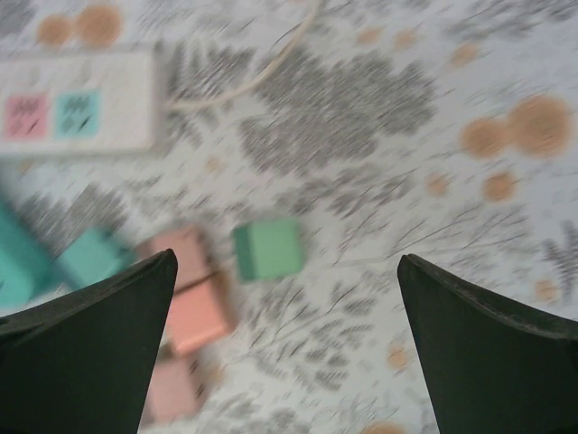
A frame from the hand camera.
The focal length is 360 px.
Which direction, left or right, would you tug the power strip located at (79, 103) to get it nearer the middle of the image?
Right.

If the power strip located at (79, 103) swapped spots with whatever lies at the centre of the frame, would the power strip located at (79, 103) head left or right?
Right.

